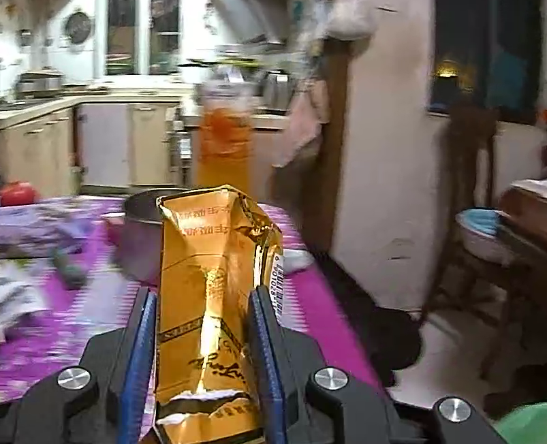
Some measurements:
Input: Verify: the spot at pixel (97, 191) has smaller depth from the camera than the crumpled gold carton at (214, 321). Yes or no?
Output: no
Input: What distance is the steel pot at (139, 239) from the camera at?
Output: approximately 0.49 m
Input: How far are the spot at pixel (354, 150) and the crumpled gold carton at (214, 321) from each other?
Output: approximately 1.51 m
Input: The steel pot at (139, 239) to the spot at pixel (84, 188), how far?
Output: approximately 2.88 m
Input: closer to camera: the spot at pixel (226, 97) or the spot at pixel (354, 150)?
Output: the spot at pixel (226, 97)
Input: With the spot at pixel (123, 307) as zero, what's the depth of the spot at pixel (84, 188)?
Output: approximately 2.59 m
Input: distance camera the spot at pixel (195, 15)
Output: approximately 3.26 m
Input: Is the spot at pixel (76, 184) out past 2.1 m from the camera? Yes or no?
Output: yes
